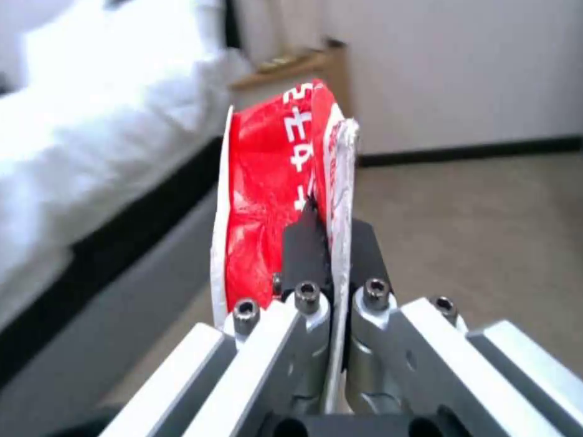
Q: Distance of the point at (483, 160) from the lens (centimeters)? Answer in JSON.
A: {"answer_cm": 121.2}
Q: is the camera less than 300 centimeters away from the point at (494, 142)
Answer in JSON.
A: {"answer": true}
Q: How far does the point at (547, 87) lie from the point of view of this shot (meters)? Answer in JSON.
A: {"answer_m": 1.058}
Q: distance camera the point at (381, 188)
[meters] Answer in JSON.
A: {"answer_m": 1.266}
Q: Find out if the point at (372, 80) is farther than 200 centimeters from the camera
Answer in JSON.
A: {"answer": false}
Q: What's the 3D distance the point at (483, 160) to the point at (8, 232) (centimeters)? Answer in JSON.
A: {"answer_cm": 148.3}
